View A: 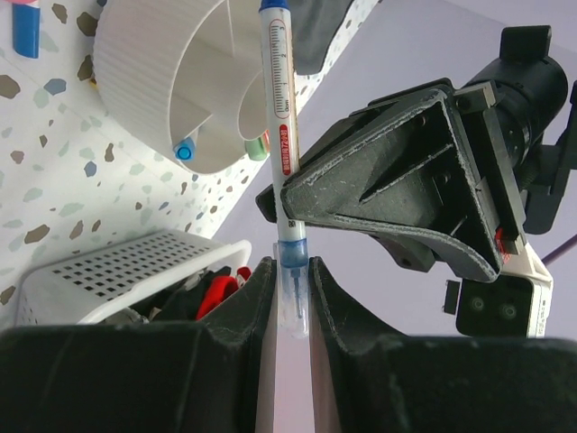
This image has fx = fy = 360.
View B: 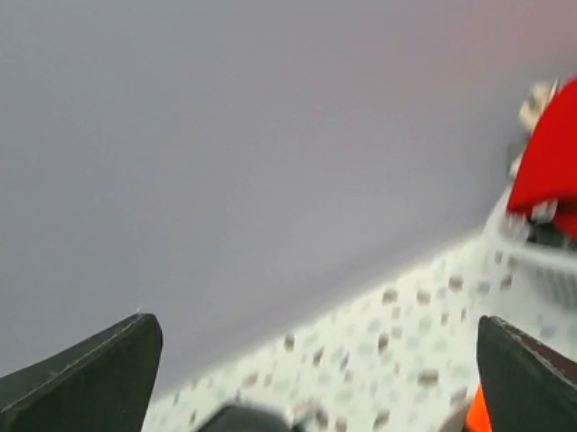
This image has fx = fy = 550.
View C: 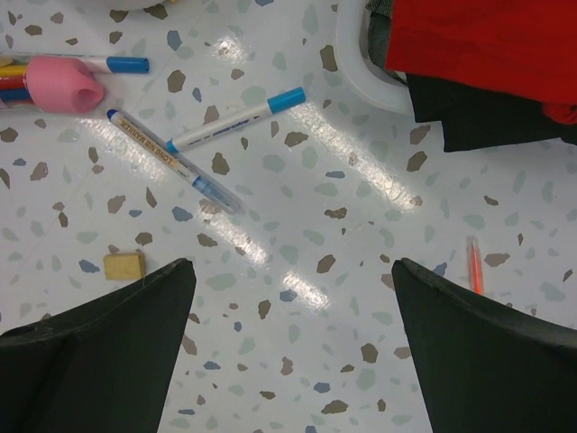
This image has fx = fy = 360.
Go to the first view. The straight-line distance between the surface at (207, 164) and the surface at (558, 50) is 69.3 cm.
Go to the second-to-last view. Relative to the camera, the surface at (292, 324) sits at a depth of 65.4 cm.
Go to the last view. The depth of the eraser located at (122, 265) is 31.4 cm.
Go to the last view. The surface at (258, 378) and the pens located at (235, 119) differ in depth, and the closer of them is the pens located at (235, 119).
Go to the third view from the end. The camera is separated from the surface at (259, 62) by 25.7 cm.
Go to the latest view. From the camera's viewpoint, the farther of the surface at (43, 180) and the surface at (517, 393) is the surface at (43, 180).
